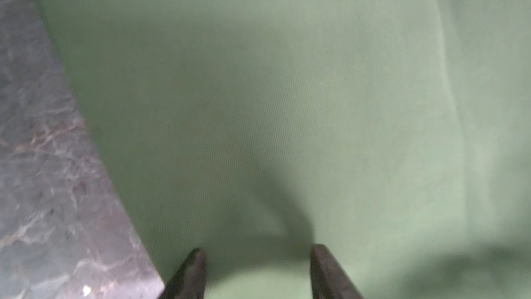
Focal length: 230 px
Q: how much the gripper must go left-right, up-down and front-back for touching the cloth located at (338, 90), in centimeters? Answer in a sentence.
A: It needs 3.1 cm to the right, 6.1 cm up and 2.4 cm forward.
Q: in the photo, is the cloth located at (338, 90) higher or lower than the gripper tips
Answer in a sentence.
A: In the photo, the cloth located at (338, 90) appears higher than the gripper tips.
